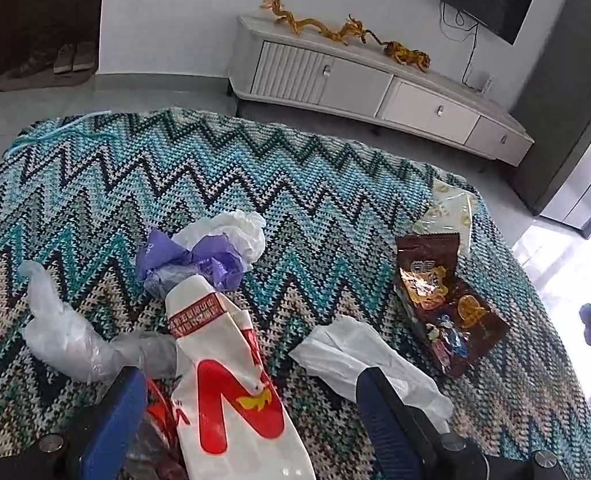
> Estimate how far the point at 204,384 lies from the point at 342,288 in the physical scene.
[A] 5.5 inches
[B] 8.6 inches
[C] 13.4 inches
[A] 5.5 inches
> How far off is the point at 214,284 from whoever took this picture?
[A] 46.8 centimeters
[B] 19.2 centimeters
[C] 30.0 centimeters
[B] 19.2 centimeters
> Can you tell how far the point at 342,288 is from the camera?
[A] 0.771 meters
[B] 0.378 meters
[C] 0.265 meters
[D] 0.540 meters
[C] 0.265 meters
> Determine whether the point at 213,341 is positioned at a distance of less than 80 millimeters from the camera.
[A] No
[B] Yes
[A] No
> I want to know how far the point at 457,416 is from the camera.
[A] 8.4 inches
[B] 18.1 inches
[A] 8.4 inches
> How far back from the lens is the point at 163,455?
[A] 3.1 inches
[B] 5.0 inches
[B] 5.0 inches
